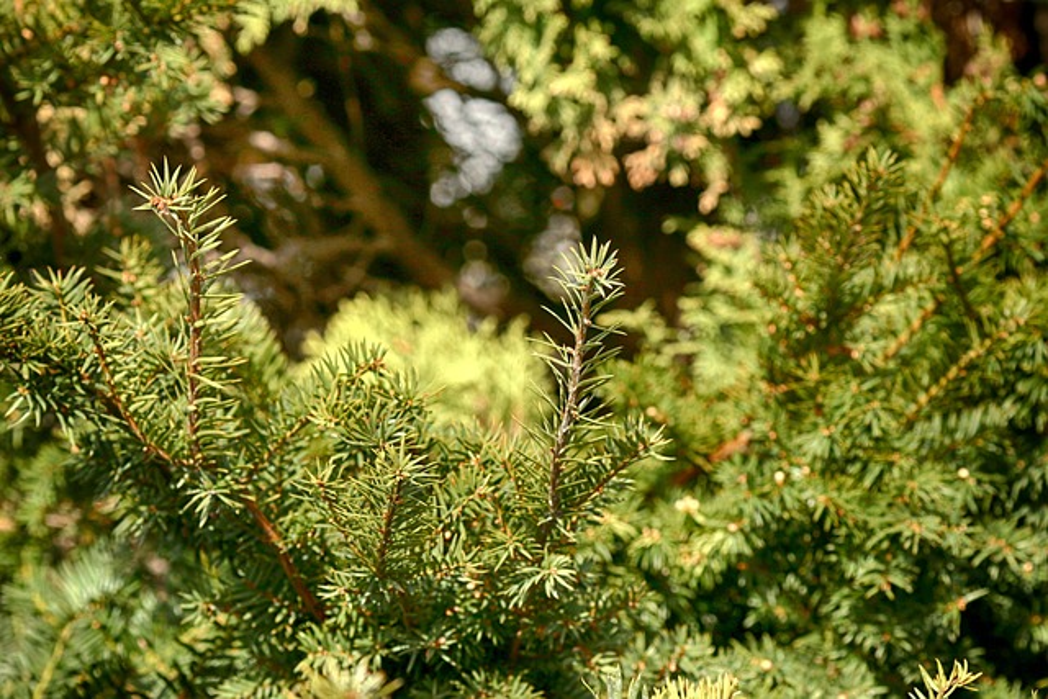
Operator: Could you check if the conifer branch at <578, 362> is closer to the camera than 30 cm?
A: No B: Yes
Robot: A
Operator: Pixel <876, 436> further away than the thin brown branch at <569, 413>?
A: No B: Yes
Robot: B
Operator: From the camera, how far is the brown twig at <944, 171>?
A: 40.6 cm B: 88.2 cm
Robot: B
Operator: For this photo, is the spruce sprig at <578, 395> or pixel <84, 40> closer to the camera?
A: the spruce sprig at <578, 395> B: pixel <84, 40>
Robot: A
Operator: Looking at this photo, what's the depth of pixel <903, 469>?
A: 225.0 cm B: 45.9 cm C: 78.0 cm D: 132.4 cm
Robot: C
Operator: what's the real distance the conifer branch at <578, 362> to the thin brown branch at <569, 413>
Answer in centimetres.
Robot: 2.5 cm
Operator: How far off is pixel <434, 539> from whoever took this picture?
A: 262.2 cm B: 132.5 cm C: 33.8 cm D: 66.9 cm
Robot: D
